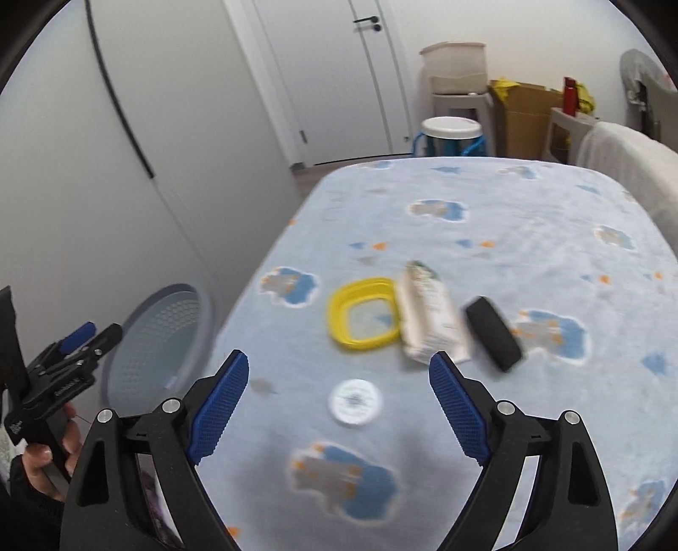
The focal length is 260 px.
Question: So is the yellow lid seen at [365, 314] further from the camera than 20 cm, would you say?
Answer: Yep.

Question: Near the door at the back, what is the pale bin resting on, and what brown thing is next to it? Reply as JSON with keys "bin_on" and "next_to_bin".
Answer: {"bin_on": "stool", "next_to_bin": "cardboard box"}

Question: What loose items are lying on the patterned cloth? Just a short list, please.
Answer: Yellow ring-shaped object, whitish packet, black oblong object, white disc

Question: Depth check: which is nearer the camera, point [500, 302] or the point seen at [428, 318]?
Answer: The point seen at [428, 318].

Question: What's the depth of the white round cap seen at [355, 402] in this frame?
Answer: Approx. 18.5 cm.

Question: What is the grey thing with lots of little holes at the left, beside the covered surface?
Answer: It is a plastic basket.

